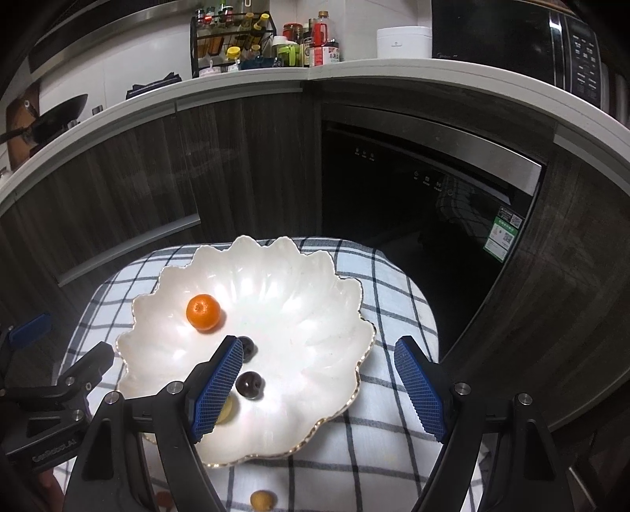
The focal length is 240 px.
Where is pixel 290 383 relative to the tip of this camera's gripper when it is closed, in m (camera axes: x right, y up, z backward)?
(-0.031, -0.082, -0.110)

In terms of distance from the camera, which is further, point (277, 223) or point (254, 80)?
point (277, 223)

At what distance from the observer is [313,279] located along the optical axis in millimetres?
301

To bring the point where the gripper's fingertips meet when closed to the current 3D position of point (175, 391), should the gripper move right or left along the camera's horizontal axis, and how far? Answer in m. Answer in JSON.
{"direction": "left", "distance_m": 0.052}

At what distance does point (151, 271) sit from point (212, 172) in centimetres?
35.3

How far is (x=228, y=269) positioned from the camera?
328mm

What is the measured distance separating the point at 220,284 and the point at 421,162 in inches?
16.18

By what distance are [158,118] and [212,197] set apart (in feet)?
0.963

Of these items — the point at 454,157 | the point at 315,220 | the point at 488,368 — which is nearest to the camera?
the point at 454,157

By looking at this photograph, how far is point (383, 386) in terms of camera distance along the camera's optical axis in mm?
234

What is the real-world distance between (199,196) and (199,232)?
0.390 feet

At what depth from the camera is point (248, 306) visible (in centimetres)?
32.0

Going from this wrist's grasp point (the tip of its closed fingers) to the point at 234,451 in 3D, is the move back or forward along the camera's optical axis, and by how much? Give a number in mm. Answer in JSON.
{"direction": "forward", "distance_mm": 28}

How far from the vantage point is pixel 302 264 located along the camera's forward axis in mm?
312

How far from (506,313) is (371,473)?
0.352 metres

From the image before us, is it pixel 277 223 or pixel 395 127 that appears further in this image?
pixel 277 223

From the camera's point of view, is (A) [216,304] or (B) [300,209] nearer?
(A) [216,304]

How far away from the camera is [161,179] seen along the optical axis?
0.522 m

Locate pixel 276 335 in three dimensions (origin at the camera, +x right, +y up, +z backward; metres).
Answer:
(-0.051, -0.078, -0.287)

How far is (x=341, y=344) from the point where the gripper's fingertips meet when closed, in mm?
128

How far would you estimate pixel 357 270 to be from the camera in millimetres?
368

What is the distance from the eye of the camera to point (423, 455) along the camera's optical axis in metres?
0.169

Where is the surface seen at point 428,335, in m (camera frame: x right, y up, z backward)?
(0.141, -0.082, -0.282)

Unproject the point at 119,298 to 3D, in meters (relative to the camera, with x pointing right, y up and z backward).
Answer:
(-0.357, -0.048, -0.326)

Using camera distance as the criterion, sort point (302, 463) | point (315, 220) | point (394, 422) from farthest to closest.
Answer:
point (315, 220), point (394, 422), point (302, 463)

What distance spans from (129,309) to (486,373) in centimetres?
70.4

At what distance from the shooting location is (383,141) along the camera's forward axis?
462 millimetres
